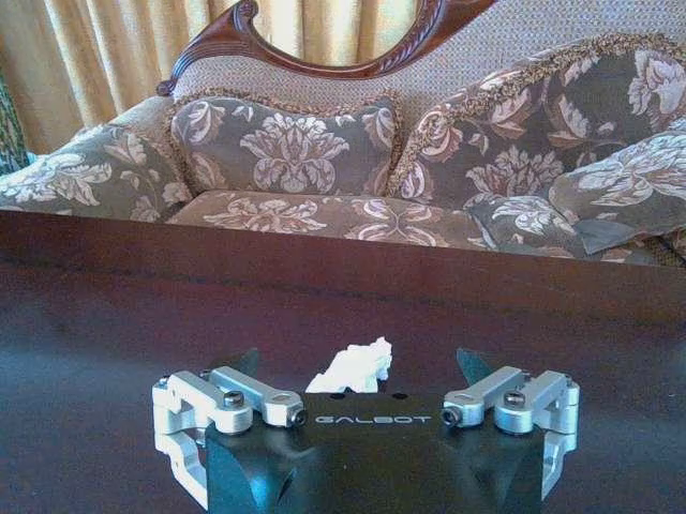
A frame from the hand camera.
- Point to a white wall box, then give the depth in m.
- not visible
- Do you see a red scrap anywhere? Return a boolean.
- false
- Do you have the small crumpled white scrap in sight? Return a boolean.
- true
